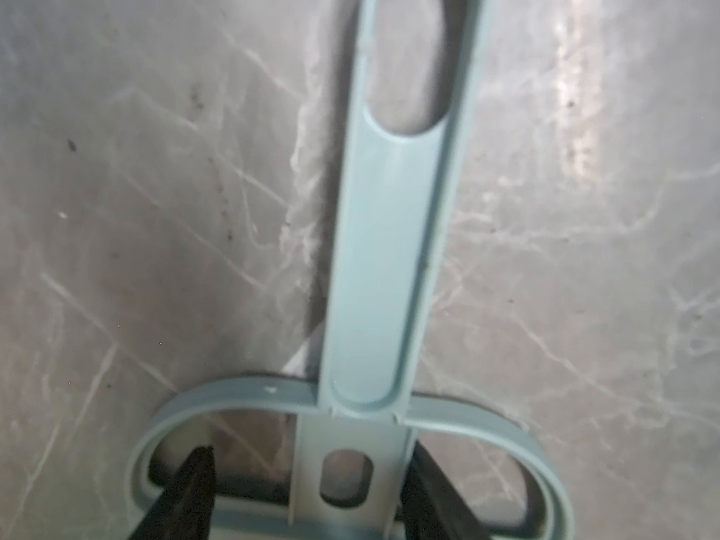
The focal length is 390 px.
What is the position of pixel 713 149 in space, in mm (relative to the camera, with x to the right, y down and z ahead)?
(56, -19, 70)

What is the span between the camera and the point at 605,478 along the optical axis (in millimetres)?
104

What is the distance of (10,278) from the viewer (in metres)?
0.07

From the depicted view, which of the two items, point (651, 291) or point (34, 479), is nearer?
point (651, 291)

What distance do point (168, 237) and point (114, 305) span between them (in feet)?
0.07

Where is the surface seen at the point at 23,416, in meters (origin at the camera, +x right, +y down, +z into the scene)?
(-0.087, 0.036, 0.092)

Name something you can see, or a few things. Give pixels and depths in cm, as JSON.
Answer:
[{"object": "grey-blue brush", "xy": [391, 243], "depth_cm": 7.2}]

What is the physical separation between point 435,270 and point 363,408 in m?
0.03

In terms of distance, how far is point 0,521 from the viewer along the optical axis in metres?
0.11

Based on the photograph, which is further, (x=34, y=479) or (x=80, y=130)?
(x=34, y=479)

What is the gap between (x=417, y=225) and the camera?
71 millimetres

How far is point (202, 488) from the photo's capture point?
3.24 inches

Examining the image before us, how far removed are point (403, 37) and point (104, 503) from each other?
0.14m

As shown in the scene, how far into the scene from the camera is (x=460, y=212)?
0.239 ft

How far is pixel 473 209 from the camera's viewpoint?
7.3 centimetres

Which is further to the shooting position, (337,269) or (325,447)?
(325,447)

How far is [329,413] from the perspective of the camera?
0.281 ft
